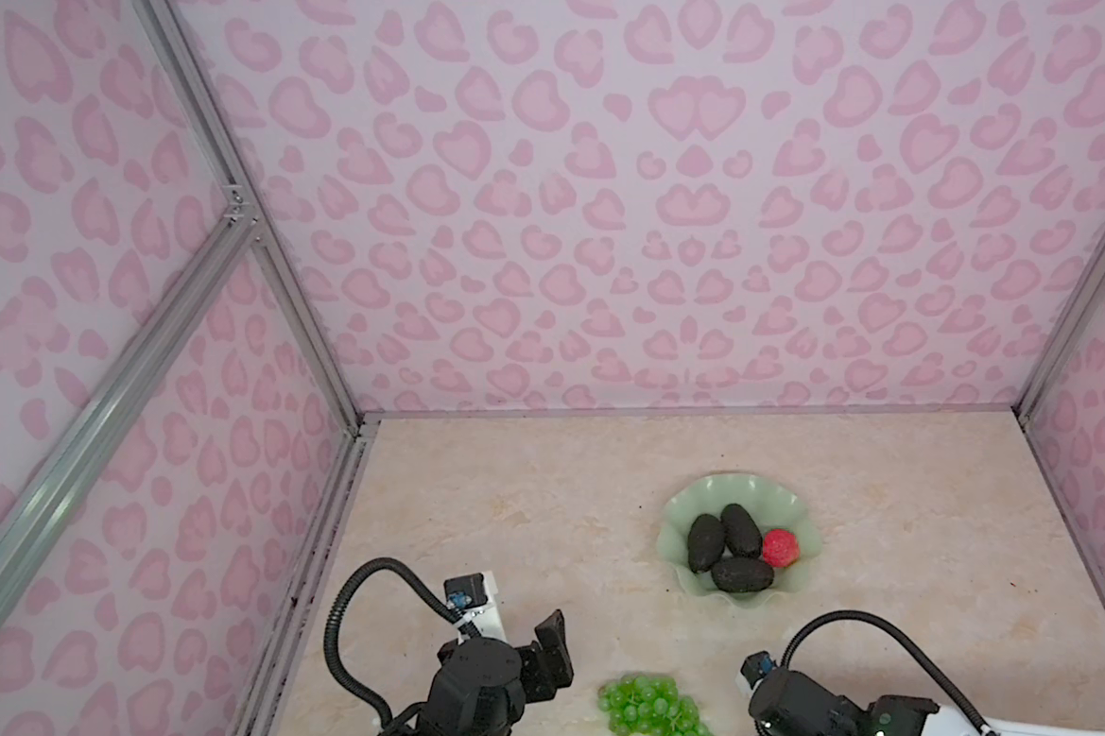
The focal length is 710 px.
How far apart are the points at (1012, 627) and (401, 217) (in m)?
1.02
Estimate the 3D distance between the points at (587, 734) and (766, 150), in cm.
78.6
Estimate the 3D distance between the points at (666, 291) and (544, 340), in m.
0.22
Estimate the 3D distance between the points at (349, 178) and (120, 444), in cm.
45.8
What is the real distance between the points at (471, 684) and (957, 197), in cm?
88.9
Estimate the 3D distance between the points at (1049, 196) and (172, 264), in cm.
112.7
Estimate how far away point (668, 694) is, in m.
0.86
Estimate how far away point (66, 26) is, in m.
0.69
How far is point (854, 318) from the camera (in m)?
1.13
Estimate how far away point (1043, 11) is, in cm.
80.8
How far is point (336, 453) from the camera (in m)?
1.24
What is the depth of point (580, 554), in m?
1.05
